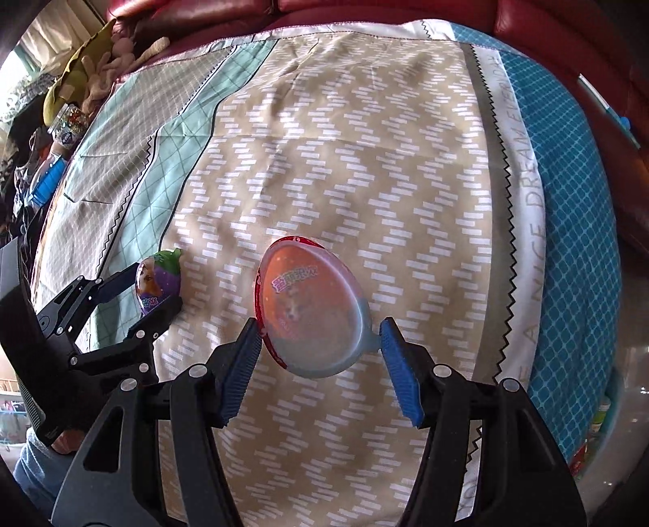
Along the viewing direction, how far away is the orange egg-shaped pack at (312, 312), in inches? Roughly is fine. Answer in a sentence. Measured from the camera, the orange egg-shaped pack at (312, 312) is 5 inches away.
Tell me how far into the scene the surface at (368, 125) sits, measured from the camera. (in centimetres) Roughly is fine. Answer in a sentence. In this image, the depth of the surface at (368, 125) is roughly 20 centimetres.
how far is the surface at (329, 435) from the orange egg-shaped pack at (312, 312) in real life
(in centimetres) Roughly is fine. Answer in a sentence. The vector from the orange egg-shaped pack at (312, 312) to the surface at (329, 435) has a length of 10 centimetres.
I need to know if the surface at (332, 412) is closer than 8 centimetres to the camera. No
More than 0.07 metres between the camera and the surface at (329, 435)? Yes
